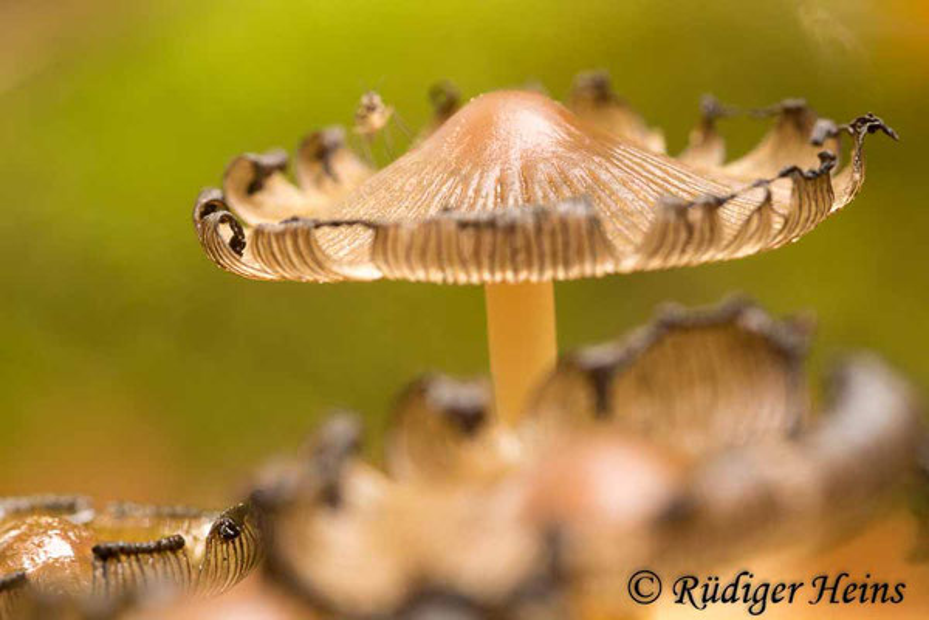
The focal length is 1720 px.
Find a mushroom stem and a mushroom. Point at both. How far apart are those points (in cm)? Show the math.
Mushroom stem: at (519, 341), depth: about 11.7 cm
Mushroom: at (528, 203), depth: about 10.8 cm
Difference in the image plane: about 0.9 cm
Depth difference = 11.7 - 10.8 = 0.9 cm
Total distance = sqrt(difference in the image plane^2 + depth difference^2) = sqrt(0.9^2 + 0.9^2) = 1.3 cm
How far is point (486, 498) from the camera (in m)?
0.083
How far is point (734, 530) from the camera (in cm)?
7.6
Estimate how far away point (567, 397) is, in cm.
8.6
